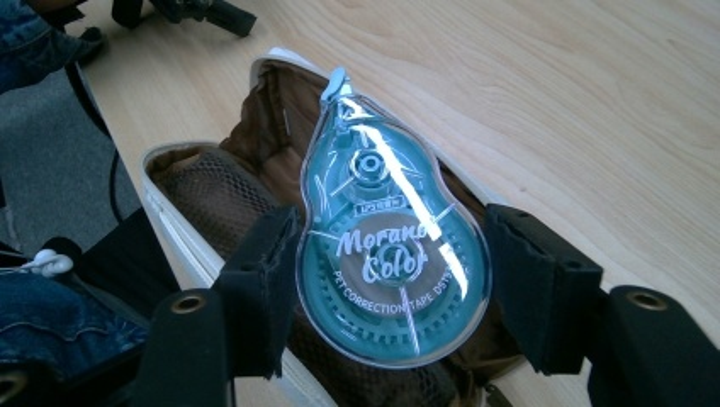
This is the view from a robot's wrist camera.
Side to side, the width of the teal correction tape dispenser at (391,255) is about 40 millimeters.
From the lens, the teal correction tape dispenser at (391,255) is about 80 millimeters away.
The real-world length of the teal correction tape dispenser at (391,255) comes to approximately 60 millimeters.
